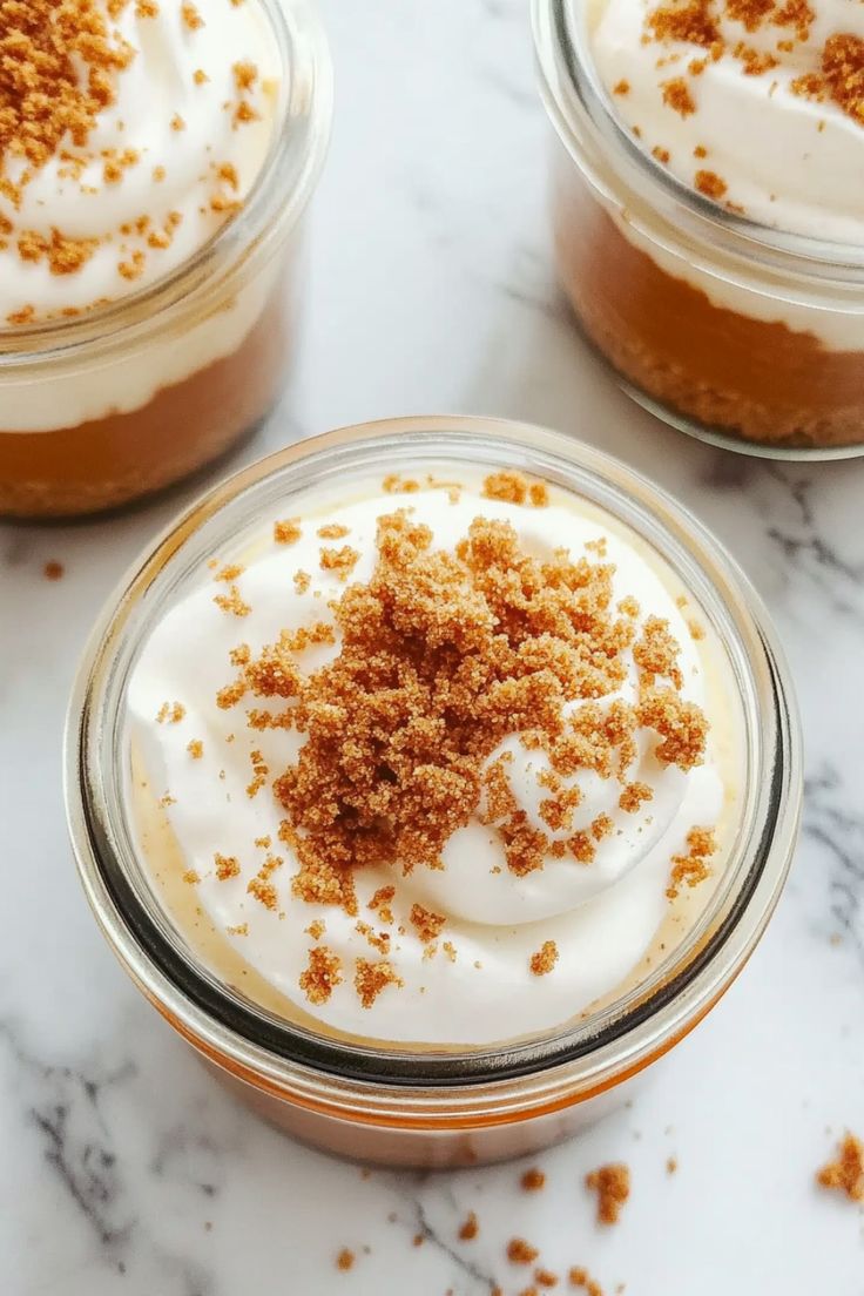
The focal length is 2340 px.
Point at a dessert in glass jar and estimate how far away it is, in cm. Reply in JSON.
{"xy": [436, 785], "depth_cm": 27.4}
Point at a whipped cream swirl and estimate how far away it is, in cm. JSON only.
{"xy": [476, 862], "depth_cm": 27.8}
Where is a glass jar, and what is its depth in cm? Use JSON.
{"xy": [398, 1075], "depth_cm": 27.9}
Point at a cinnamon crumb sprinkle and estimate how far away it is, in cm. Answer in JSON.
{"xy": [453, 701], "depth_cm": 27.9}
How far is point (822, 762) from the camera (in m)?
0.343
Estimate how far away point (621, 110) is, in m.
0.315
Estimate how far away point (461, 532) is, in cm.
29.3
